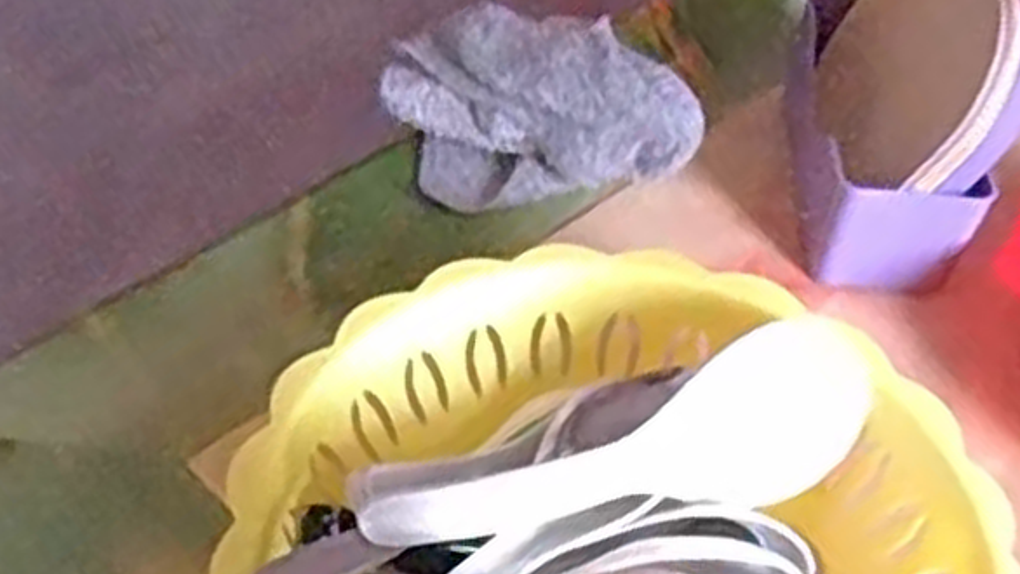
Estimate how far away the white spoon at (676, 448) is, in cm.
43.3
